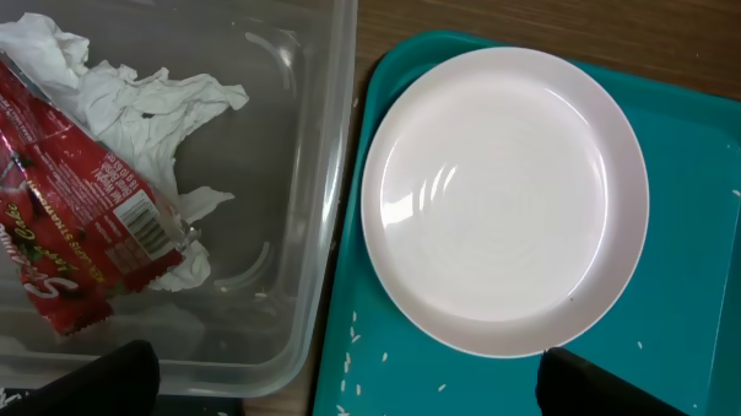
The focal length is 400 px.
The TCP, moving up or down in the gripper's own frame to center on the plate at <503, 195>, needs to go 0.027 m down.
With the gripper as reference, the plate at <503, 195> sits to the right.
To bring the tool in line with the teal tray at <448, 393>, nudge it right.
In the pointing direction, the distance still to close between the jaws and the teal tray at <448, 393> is 0.113 m.
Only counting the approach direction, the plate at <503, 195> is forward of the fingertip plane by 0.171 m.
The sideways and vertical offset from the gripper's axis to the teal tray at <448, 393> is 0.065 m right and 0.142 m down.
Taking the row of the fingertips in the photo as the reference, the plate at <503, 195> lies above it.
